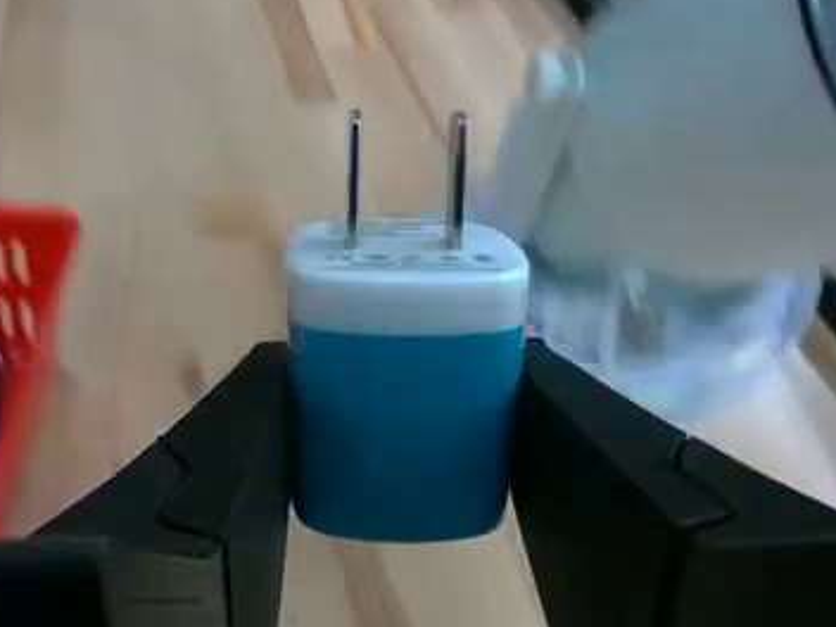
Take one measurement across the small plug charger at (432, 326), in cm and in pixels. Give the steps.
Physical span: about 2.7 cm
Edges: (290, 326), (521, 326)
Apparent span = 521 - 290 = 231 px
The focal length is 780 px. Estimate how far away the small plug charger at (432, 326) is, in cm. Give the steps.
Depth = focal length * physical span / apparent span = 780 * 2.7 / 231 = 9.1 cm
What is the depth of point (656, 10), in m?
0.215
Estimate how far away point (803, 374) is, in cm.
32.2
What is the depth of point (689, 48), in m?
0.199
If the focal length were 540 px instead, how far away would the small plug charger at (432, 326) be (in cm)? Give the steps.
Depth = focal length * physical span / apparent span = 540 * 2.7 / 231 = 6.3 cm
